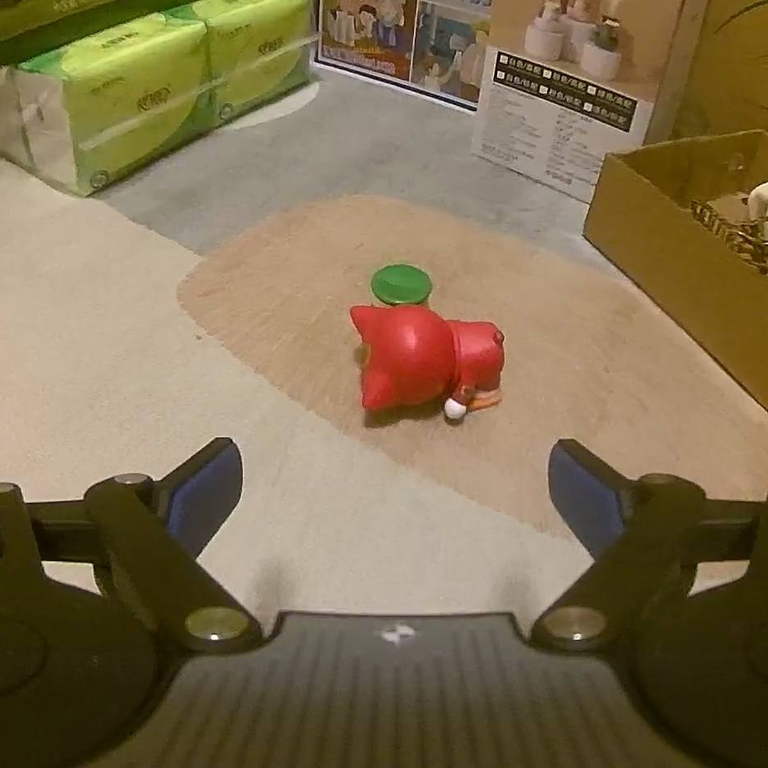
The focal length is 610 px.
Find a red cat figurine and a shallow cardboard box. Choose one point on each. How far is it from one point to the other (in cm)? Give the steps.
Red cat figurine: pixel (419, 359), depth ≈ 26.2 cm
Shallow cardboard box: pixel (761, 337), depth ≈ 28.7 cm
Offset in the image plane ≈ 18.7 cm
Depth offset = 28.7 - 26.2 = 2.5 cm
Straight-line distance = sqrt(offset in the image plane^2 + depth offset^2) = sqrt(18.7^2 + 2.5^2) = 18.9 cm
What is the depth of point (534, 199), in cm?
43.6
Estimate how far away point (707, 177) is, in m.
0.434
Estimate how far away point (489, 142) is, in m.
0.465
